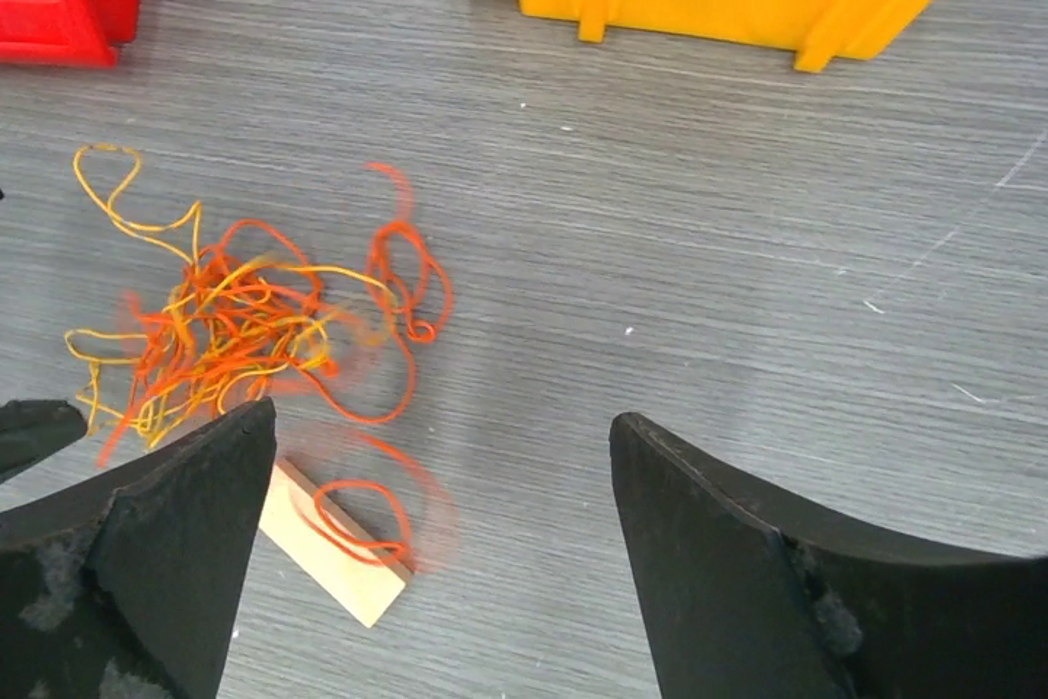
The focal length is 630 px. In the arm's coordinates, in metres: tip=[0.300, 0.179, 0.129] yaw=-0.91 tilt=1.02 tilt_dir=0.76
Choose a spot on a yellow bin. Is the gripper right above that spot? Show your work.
Yellow bin: at (818, 28)
Going straight down, the gripper lands at: (485, 427)
Gap right in the image ≈ 0.127 m
Gap up in the image ≈ 0.147 m
Image right, in the arm's axes = (cos(yaw), sin(yaw)) = (cos(-0.91), sin(-0.91)) = (0.614, -0.790)
Image up, in the arm's axes = (-sin(yaw), cos(yaw)) = (0.790, 0.614)
Move = gap right · image right + gap up · image up = 0.127 · (0.614, -0.790) + 0.147 · (0.790, 0.614) = (0.194, -0.010) m
New position = tip + move = (0.300, 0.179) + (0.194, -0.010) = (0.494, 0.169) m
Distance to move = √(0.194² + (-0.010)²) = 0.194 m
Lined up (within 0.02 m)? 0.194 ≥ 0.02, so no
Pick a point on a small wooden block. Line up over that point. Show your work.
Small wooden block: at (364, 586)
Going straight down, the gripper lands at: (485, 427)
Gap right in the image ≈ -0.047 m
Gap up in the image ≈ -0.064 m
Image right, in the arm's axes = (cos(yaw), sin(yaw)) = (cos(-0.91), sin(-0.91)) = (0.614, -0.790)
Image up, in the arm's axes = (-sin(yaw), cos(yaw)) = (0.790, 0.614)
Move = gap right · image right + gap up · image up = -0.047 · (0.614, -0.790) + (-0.064) · (0.790, 0.614) = (-0.079, -0.002) m
New position = tip + move = (0.300, 0.179) + (-0.079, -0.002) = (0.221, 0.177) m
Distance to move = √((-0.079)² + (-0.002)²) = 0.079 m
Lined up before moving (within 0.02 m)? 0.079 ≥ 0.02, so no
